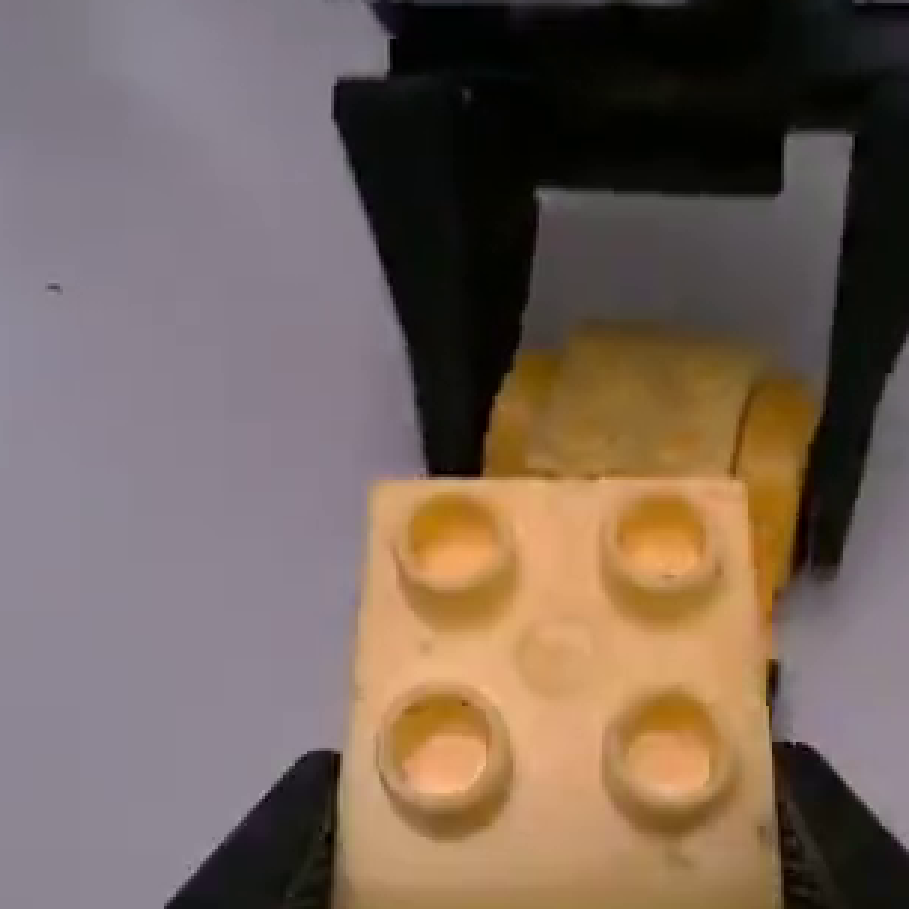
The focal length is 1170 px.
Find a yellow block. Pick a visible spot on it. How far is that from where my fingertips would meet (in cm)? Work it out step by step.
Where the fingertips would meet: pixel (569, 815), depth ≈ 9.5 cm
Yellow block: pixel (552, 877), depth ≈ 8.2 cm
Ahead = object depth − fingertip depth = 8.2 − 9.5 = -1.3 cm
Right of the fingertips ≈ -0.1 cm
Down from the fingertips ≈ 0.0 cm
Distance = √(ahead² + right² + down²) = √((-1.3)² + (-0.1)² + 0.0²) = 1.3 cm
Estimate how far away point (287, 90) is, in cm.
32.4
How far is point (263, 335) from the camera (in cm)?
26.5
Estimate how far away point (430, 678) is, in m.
0.09
